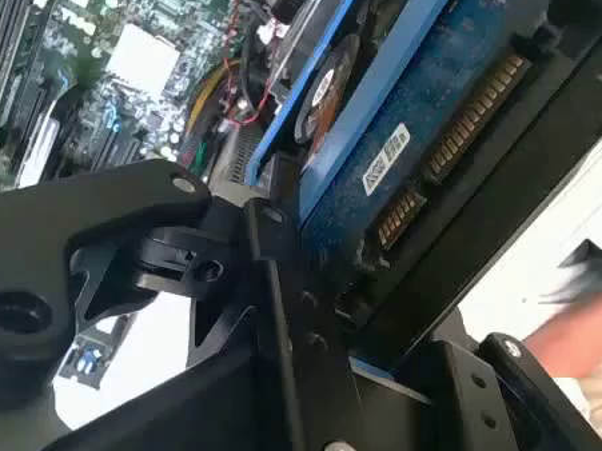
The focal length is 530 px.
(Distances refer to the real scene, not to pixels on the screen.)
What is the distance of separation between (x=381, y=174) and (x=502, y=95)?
30 mm

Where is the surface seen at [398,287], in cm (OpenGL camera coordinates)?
(1.9, -1.2, -10.4)

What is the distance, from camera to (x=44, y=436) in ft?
0.21

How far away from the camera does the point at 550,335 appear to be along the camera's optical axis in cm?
62.3

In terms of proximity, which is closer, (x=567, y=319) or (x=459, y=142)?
(x=459, y=142)

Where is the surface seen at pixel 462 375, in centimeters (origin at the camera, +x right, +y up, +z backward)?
(2.9, -2.7, -9.4)

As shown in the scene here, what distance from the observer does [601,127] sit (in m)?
0.08

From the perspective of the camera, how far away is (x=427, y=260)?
0.329 ft

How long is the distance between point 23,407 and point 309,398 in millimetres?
36

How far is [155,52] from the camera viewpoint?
413mm

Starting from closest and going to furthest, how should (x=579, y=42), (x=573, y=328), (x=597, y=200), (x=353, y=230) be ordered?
(x=579, y=42), (x=353, y=230), (x=597, y=200), (x=573, y=328)

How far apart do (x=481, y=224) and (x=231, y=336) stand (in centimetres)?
4.9

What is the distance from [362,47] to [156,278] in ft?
0.28

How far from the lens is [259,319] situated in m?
0.09

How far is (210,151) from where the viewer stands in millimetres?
424

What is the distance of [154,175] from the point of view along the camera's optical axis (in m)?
0.11

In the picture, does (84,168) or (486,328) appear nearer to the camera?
(84,168)

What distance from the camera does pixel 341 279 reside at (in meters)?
0.11

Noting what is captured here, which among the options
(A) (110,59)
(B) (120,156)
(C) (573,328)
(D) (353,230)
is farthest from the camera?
(C) (573,328)

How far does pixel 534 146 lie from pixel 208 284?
6.7 cm

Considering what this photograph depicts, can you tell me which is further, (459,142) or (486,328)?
(486,328)

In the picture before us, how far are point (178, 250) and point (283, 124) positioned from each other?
0.09 m

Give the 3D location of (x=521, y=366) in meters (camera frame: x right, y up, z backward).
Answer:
(0.047, -0.030, -0.110)
